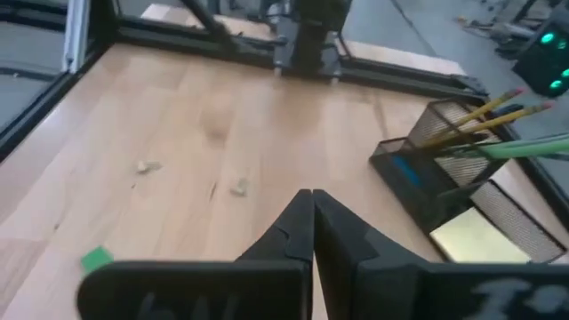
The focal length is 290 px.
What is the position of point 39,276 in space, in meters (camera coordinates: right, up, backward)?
(-0.211, -0.103, -0.247)

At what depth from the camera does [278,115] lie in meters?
0.453

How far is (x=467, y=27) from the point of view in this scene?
3636mm

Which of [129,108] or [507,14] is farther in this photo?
[507,14]

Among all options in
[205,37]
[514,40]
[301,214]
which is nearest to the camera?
[301,214]

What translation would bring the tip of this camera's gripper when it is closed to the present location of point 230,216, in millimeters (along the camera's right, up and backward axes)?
(-69, -47, -210)

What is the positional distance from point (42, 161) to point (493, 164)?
51.9cm

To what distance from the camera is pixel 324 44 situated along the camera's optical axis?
1.687 feet

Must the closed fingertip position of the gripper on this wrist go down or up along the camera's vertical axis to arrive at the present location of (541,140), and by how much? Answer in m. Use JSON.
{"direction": "up", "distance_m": 0.035}

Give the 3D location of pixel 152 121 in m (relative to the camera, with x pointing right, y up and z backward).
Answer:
(-0.180, 0.050, -0.396)

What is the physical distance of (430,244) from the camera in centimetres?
33.9

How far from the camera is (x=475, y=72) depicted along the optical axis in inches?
109.58

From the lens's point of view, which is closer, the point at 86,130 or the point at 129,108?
the point at 86,130

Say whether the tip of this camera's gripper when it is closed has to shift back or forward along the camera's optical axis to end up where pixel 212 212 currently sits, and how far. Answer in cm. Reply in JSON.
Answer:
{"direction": "forward", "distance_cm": 20.9}

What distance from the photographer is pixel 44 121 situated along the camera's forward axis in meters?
0.363

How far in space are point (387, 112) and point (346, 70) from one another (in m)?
0.115

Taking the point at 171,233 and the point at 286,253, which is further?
the point at 171,233

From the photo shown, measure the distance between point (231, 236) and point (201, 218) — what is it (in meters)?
0.039

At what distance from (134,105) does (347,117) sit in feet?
1.068

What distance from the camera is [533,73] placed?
2.778 meters

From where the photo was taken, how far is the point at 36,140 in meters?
0.341

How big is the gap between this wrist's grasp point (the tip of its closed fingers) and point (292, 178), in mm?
262

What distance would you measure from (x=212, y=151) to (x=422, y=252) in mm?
283

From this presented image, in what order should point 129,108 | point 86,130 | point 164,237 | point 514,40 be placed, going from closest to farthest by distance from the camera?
1. point 164,237
2. point 86,130
3. point 129,108
4. point 514,40

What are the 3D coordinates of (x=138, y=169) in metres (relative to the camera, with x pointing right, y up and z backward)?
(-0.171, -0.014, -0.339)

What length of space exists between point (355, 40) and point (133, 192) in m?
2.865

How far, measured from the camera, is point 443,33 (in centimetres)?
330.9
